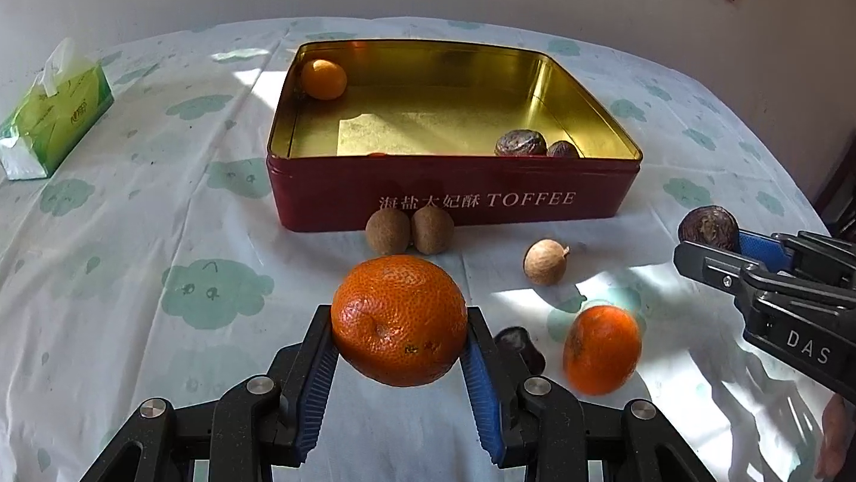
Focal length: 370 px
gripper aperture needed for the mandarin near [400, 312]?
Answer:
I'd say 1.5 inches.
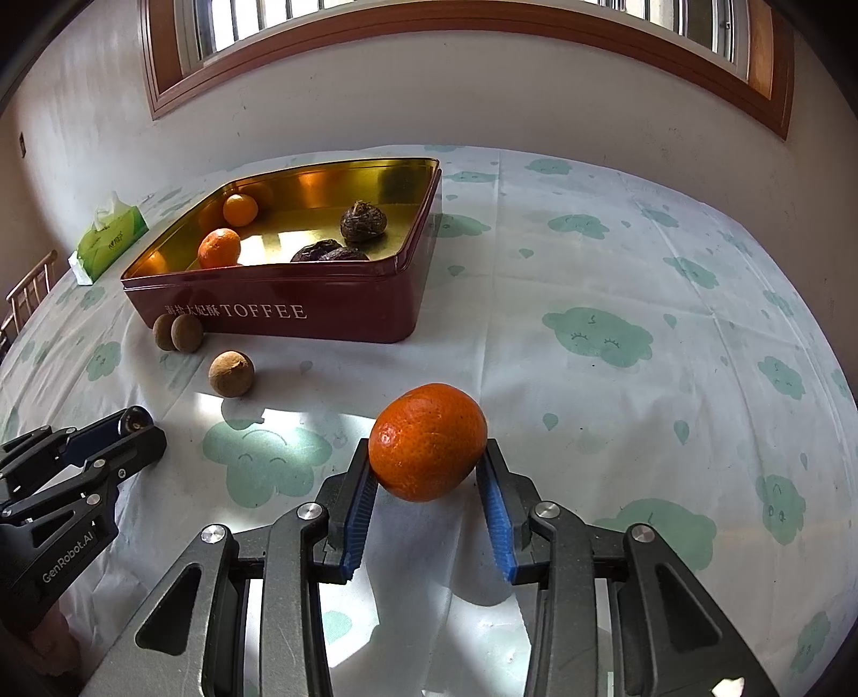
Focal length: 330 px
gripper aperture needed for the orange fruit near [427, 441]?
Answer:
I'd say 1.5 inches.
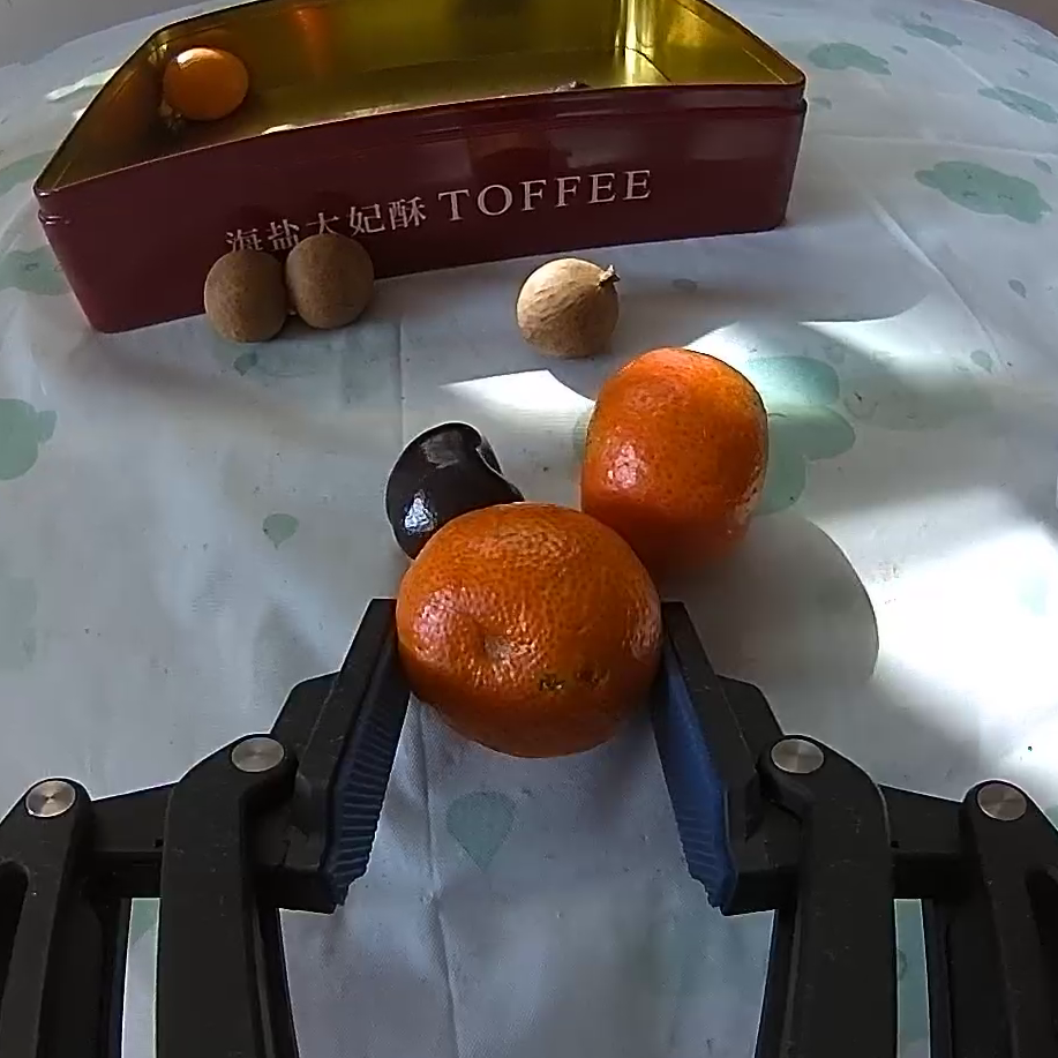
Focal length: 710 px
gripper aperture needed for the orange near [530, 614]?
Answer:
I'd say 1.6 inches.
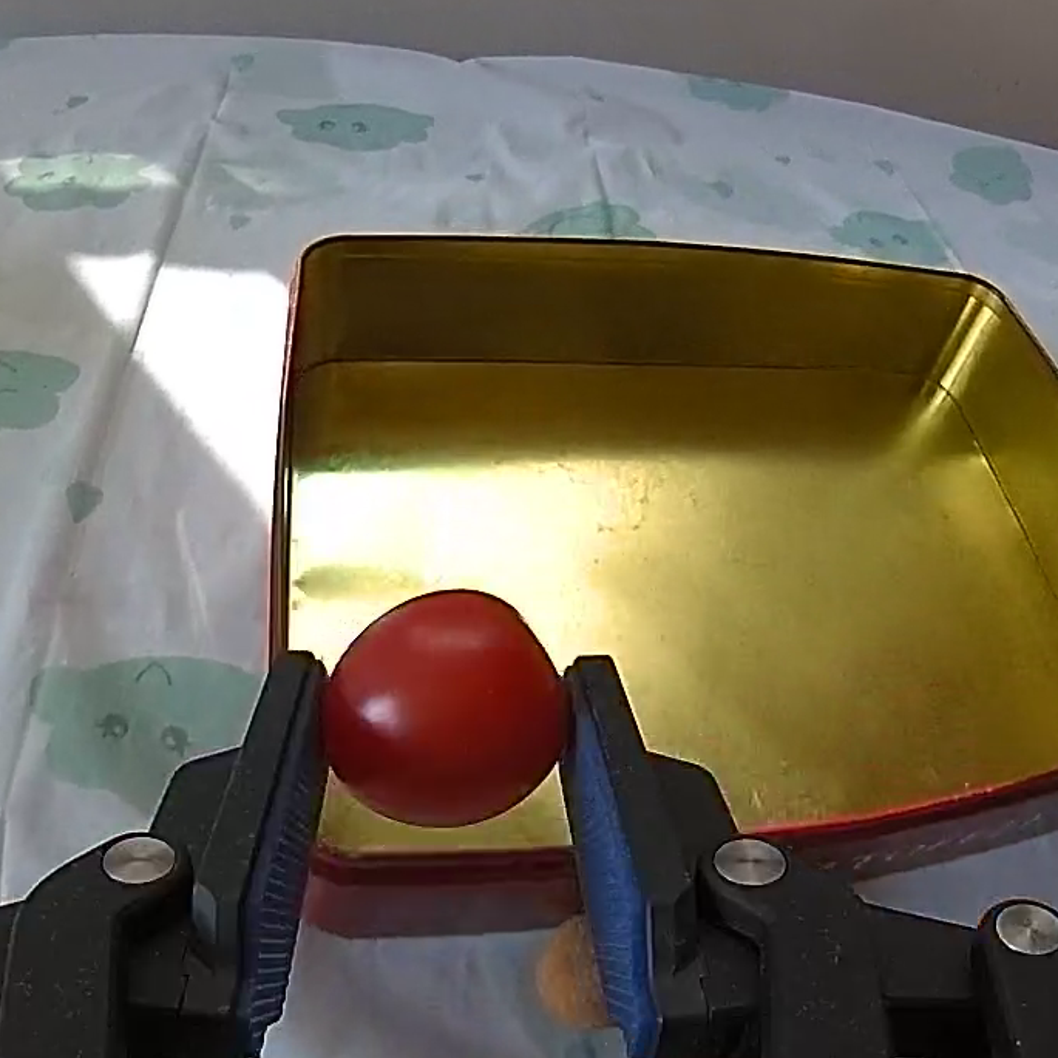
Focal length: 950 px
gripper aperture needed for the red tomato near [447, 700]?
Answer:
I'd say 1.1 inches.
